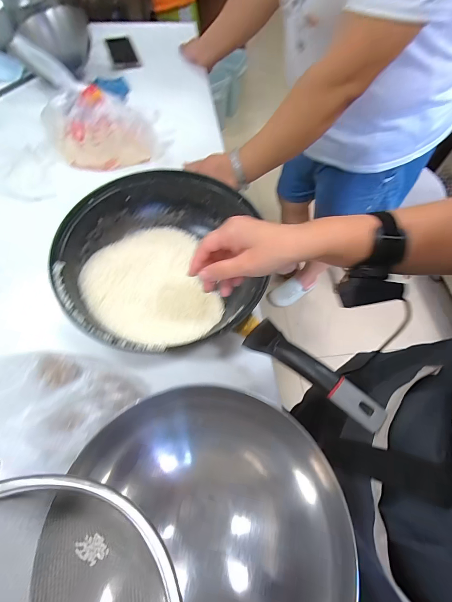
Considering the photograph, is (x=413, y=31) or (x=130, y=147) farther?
(x=130, y=147)

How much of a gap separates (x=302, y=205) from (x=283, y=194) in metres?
0.090

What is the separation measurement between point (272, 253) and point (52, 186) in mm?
561

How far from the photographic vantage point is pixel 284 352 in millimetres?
372

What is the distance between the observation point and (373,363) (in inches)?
18.09

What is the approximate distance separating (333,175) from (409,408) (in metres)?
0.686

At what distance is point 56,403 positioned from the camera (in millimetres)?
356

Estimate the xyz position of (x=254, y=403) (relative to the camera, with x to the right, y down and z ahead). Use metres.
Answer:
(0.030, 0.110, 0.317)

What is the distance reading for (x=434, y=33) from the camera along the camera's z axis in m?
0.499

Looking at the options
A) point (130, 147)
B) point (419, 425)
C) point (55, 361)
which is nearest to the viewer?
point (419, 425)

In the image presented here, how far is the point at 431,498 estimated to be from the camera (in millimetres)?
247

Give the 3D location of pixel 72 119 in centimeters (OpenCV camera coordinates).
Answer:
(-30.2, -35.6, 58.0)

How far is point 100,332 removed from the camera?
0.383 meters

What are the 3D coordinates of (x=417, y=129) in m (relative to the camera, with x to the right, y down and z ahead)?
(0.419, -0.376, 0.648)

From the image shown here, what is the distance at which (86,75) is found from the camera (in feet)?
2.795

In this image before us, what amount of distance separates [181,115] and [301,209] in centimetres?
52.7

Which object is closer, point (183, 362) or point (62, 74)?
point (183, 362)

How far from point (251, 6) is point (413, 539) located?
3.523 feet

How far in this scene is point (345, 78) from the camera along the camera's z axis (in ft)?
1.499

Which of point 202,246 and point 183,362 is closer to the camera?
point 202,246

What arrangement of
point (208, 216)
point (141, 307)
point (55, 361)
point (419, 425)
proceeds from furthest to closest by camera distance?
point (208, 216), point (141, 307), point (55, 361), point (419, 425)

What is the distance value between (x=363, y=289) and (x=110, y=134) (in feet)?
1.896

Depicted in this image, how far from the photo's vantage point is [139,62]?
87.0 centimetres
